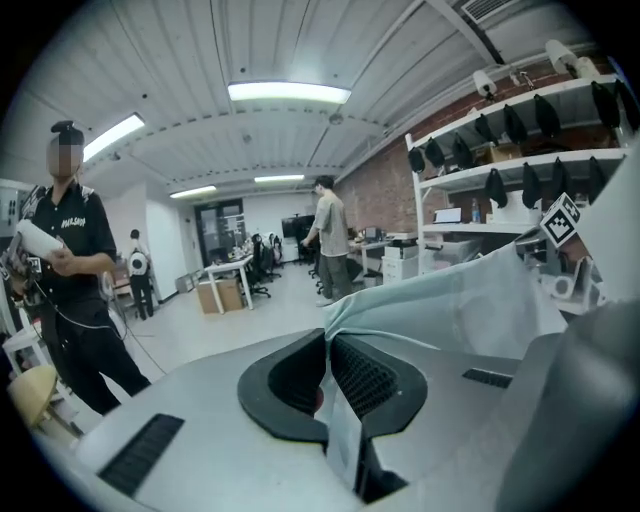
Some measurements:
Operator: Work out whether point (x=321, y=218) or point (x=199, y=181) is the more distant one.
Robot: point (x=199, y=181)
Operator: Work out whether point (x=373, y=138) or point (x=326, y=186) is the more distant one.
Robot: point (x=373, y=138)
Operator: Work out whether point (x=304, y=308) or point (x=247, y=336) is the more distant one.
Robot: point (x=304, y=308)
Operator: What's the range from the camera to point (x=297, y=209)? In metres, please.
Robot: around 4.44 meters
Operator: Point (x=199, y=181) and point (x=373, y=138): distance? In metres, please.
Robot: around 4.12 meters
